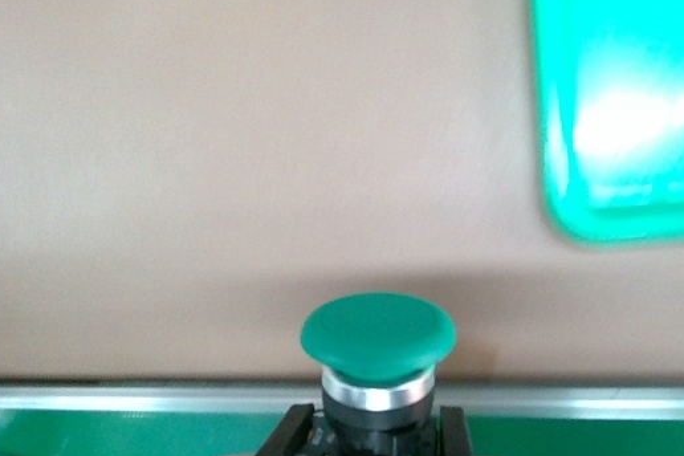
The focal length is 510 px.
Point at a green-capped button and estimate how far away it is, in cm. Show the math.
Location: (374, 337)
Opposite edges: (301, 338), (455, 338)
Span in the image = 455 − 301 = 154 px
Real span ≈ 4.0 cm
Depth = focal length × real span ÷ span in the image = 510 × 4.0 ÷ 154 = 13.2 cm
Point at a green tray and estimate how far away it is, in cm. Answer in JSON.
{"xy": [683, 41], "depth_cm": 26.3}
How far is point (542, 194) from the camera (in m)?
0.278
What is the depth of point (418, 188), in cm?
28.9
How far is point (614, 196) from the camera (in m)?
0.270
